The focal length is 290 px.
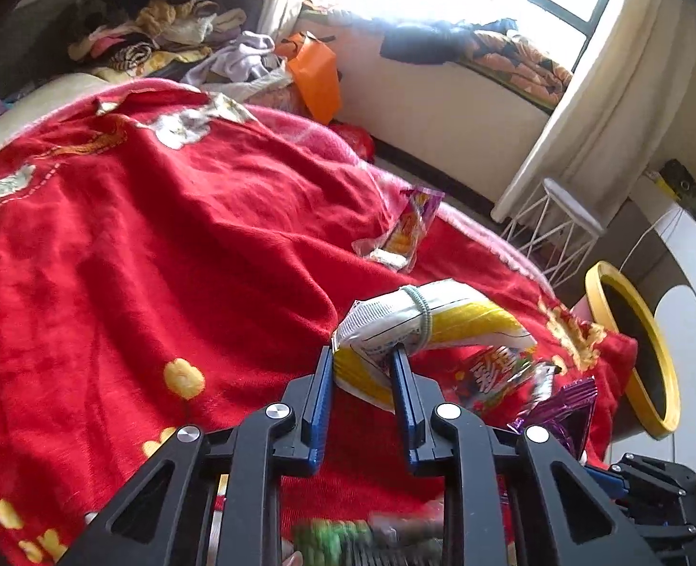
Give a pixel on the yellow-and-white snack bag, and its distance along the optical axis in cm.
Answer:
(431,324), 11.4 cm

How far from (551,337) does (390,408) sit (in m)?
0.180

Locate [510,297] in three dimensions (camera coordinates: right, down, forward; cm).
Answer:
(13.8, 1.2, 22.4)

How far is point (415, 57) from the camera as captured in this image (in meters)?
1.023

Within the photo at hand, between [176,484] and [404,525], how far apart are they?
0.080 m

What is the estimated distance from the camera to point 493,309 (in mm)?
126

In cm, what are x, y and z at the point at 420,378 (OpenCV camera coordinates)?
(2.4, 3.2, 9.4)

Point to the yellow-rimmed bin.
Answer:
(652, 363)

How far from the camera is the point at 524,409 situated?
0.441 ft

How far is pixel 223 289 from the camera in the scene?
13.7 centimetres

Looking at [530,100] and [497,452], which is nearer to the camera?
[497,452]

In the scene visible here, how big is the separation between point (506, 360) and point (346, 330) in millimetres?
97

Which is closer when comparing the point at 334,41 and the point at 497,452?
the point at 497,452

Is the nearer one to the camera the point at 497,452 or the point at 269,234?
the point at 497,452

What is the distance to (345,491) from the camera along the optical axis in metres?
0.102

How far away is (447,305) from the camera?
0.119 meters

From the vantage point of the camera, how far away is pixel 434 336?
0.115m

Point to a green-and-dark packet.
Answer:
[364,549]

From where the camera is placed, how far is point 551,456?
52 millimetres

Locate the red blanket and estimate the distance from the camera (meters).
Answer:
(144, 250), 0.140 meters

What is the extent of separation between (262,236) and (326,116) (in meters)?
1.386
